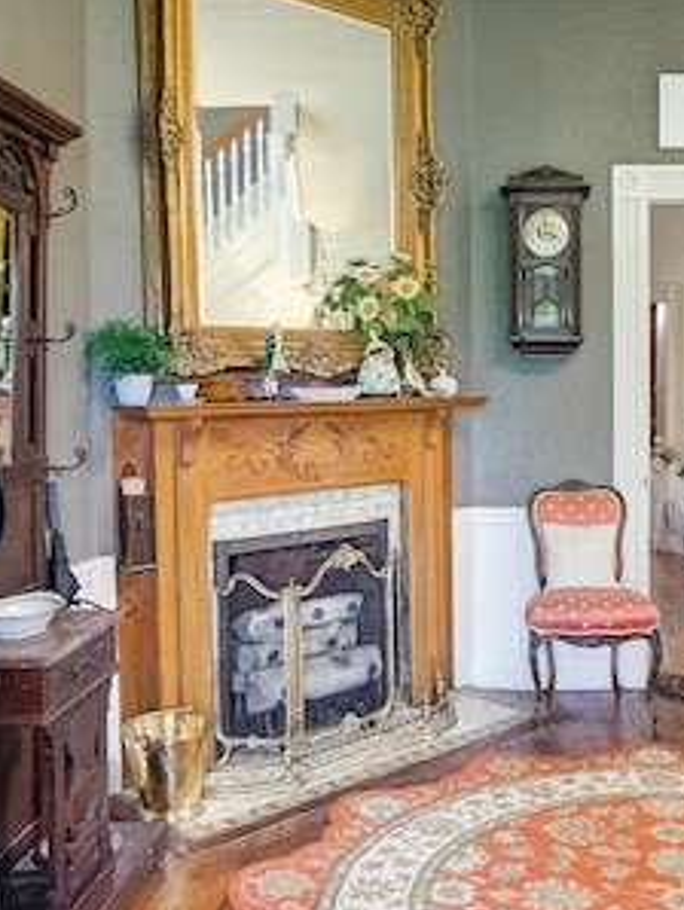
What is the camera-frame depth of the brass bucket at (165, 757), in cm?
288.3
